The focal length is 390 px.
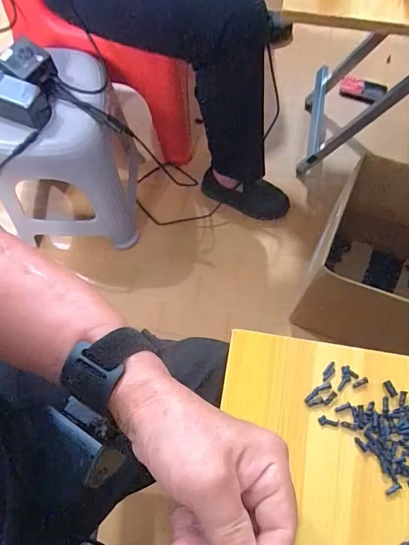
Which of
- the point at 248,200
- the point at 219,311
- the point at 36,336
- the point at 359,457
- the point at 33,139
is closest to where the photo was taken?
the point at 36,336

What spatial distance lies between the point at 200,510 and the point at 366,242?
3.125 ft

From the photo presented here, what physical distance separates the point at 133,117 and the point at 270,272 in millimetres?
689

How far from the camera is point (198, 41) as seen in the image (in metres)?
0.92

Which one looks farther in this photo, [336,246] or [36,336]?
[336,246]

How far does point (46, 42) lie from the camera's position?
104.7cm

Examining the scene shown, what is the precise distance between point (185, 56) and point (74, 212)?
494 mm

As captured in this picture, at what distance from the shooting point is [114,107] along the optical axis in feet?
3.40

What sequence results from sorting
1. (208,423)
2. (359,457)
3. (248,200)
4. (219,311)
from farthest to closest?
(248,200) → (219,311) → (359,457) → (208,423)

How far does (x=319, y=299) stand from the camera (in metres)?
0.79

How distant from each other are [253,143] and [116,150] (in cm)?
37.7

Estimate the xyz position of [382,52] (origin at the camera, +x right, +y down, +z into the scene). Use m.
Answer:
(0.523, -0.604, 1.375)

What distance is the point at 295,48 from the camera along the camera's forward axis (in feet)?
5.24

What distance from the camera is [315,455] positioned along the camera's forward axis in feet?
1.21

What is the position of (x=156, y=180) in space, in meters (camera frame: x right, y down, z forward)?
(-0.131, -0.222, 1.176)

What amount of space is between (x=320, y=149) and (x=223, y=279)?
418 mm

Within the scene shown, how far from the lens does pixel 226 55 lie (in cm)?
94.6

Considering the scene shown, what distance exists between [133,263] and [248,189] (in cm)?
35.1

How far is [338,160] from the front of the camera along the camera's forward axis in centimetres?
112.4

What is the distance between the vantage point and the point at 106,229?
3.381 feet

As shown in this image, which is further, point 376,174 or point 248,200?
point 248,200

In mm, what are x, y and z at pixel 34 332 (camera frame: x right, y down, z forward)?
(-109, 42, 248)
